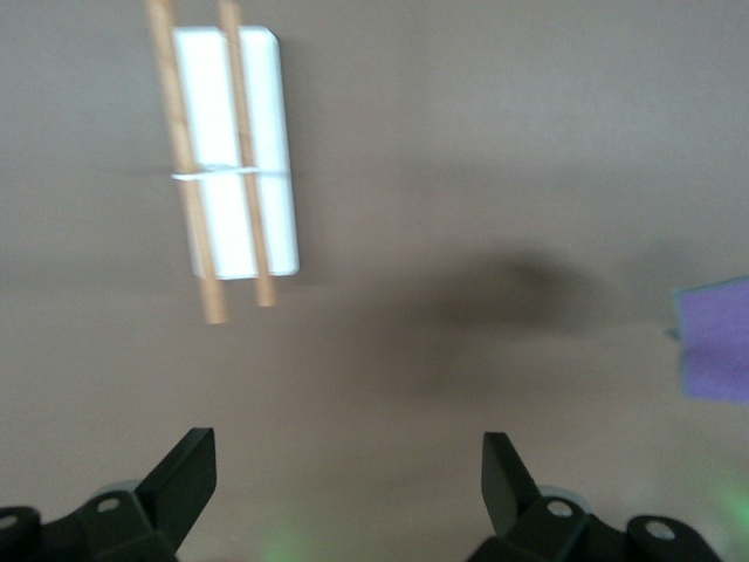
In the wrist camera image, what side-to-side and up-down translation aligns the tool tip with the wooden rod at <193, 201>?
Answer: 129 mm left / 110 mm up
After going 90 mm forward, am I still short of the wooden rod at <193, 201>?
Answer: yes
